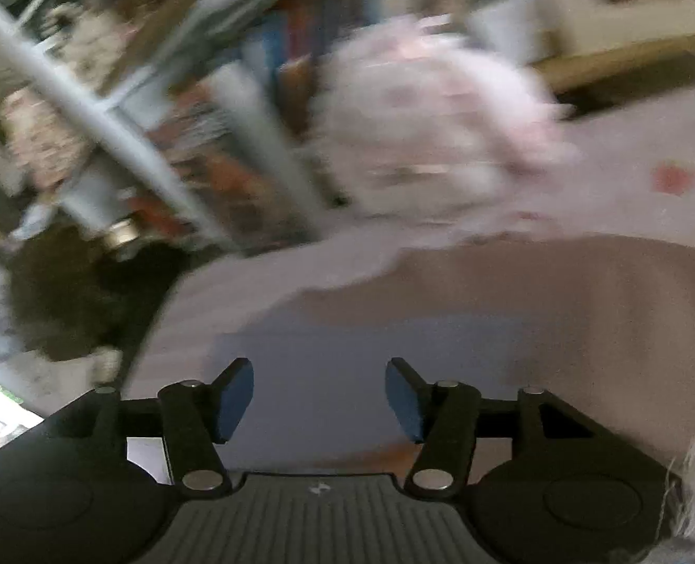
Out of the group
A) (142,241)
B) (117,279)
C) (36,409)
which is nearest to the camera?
(117,279)

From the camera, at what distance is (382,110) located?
289mm

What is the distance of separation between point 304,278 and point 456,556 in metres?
0.398

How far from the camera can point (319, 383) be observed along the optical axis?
30.4 cm

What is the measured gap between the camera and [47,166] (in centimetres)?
48.5

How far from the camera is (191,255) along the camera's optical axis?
2.382 ft

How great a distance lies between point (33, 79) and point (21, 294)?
0.405 metres

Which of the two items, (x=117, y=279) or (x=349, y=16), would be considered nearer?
(x=349, y=16)

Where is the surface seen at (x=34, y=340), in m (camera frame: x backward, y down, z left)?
(-0.566, 0.118, 0.594)

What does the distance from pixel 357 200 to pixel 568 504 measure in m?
0.372

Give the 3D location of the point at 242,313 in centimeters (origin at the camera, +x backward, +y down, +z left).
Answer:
(-47.3, 3.9, 12.9)

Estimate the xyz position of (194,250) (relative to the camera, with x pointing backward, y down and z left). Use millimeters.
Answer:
(-733, -62, 303)

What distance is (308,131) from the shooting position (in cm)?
47.2

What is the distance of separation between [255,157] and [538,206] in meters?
0.285

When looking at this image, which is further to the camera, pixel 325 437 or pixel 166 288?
pixel 166 288

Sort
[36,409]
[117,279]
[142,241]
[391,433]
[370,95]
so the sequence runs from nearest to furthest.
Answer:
[391,433] < [370,95] < [117,279] < [142,241] < [36,409]

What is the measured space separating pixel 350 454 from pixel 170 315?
0.482m

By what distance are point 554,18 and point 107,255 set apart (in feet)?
2.691

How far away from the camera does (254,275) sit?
20.06 inches

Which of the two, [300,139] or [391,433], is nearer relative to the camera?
[391,433]

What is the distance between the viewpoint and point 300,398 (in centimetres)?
30.7

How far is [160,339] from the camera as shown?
23.31 inches

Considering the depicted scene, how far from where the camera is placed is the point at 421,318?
28.5 centimetres
